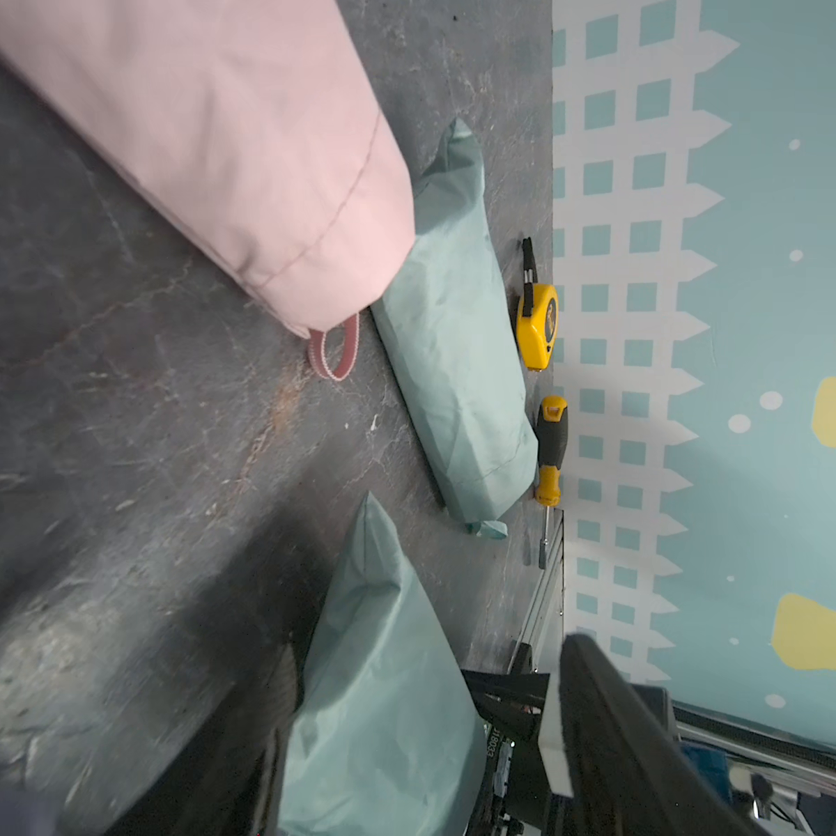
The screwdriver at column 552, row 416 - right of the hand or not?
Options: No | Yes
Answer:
Yes
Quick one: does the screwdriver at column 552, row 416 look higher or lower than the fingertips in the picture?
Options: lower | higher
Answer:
higher
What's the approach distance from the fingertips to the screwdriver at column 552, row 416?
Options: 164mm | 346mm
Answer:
346mm
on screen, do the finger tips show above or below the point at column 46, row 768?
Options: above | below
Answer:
above
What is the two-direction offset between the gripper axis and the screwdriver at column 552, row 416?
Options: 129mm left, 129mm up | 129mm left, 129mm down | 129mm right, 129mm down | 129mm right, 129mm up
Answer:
129mm right, 129mm down
